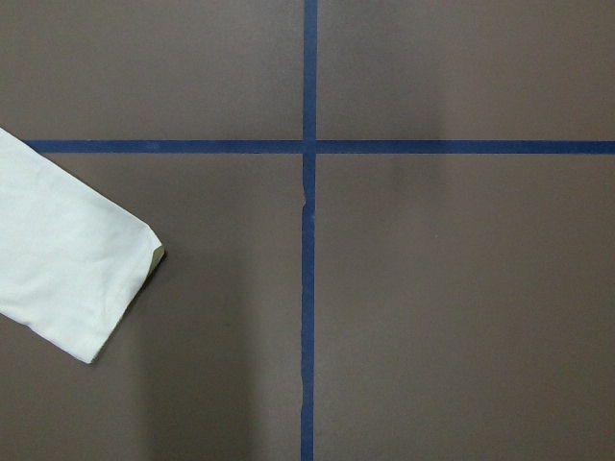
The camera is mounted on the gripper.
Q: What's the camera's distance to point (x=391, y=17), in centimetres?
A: 33.6 cm
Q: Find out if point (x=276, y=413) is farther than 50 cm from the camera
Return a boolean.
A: false
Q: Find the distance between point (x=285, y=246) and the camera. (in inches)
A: 13.6 in
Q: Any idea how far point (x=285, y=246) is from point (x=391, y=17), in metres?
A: 0.192 m
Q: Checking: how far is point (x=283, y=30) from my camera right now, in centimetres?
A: 33.8 cm
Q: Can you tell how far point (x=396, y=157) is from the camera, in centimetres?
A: 34.1 cm
